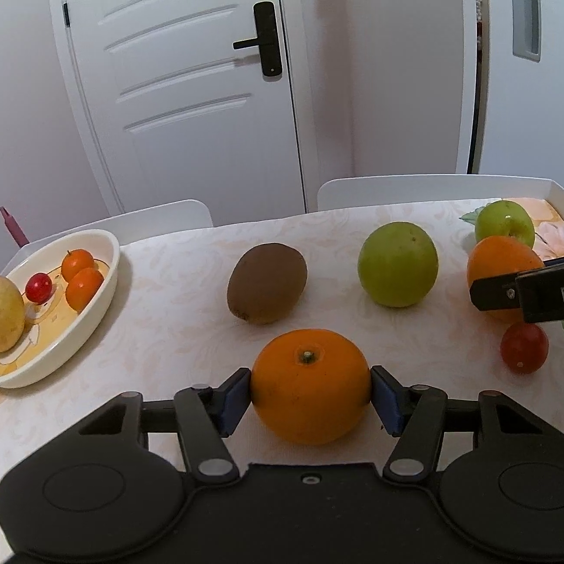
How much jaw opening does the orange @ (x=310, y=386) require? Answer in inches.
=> approximately 2 inches
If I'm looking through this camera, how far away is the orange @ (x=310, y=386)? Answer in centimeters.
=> approximately 12 centimeters
